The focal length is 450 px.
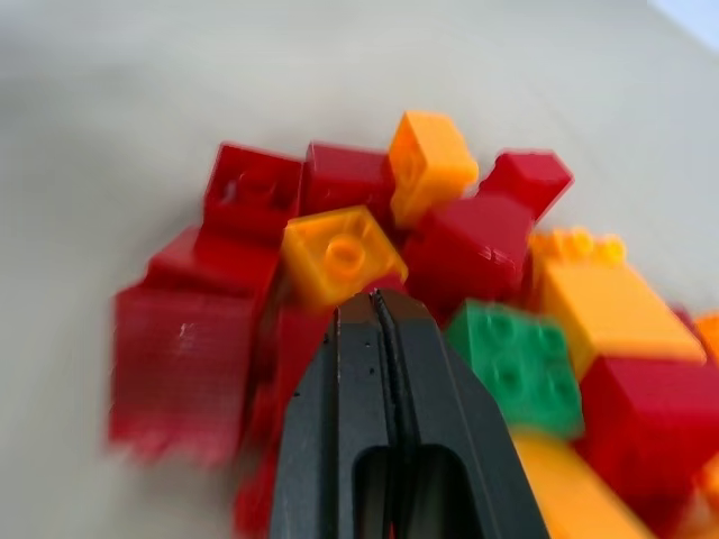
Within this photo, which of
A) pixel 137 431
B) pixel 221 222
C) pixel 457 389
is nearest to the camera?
pixel 457 389

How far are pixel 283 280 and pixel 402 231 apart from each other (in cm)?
5.3

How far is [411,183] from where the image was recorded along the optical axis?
0.155 meters

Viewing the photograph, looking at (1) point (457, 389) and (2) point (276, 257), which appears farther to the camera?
(2) point (276, 257)

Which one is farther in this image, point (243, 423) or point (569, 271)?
point (569, 271)

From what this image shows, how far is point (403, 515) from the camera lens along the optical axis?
65mm

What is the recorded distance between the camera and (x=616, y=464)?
11.2 centimetres

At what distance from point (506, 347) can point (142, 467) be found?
100 mm

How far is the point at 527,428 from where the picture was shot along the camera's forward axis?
11.0cm

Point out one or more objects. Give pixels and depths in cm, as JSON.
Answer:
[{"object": "green block", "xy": [518, 364], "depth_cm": 11.8}]

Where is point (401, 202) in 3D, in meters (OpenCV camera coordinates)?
(0.017, -0.024, 0.160)

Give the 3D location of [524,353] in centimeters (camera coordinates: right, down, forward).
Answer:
(4.6, 2.3, 12.0)

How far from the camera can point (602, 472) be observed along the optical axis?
11.3cm

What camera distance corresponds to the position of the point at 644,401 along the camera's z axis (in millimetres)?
109

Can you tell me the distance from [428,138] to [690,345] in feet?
0.353

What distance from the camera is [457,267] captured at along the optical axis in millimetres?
144

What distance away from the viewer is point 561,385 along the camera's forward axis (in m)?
0.118

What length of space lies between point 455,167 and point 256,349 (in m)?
0.090
